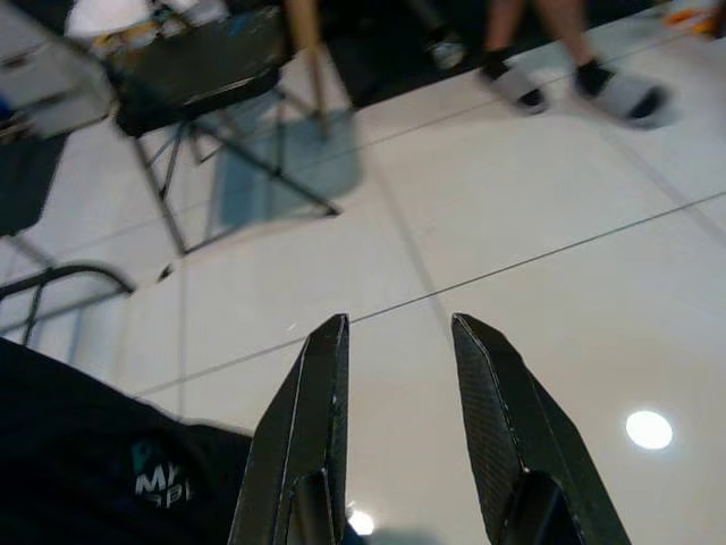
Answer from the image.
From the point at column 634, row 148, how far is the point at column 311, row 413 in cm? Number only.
112.8

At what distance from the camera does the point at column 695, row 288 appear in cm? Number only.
79.4

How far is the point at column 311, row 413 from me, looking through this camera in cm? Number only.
7.7

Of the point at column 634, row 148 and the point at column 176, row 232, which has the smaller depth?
point at column 634, row 148

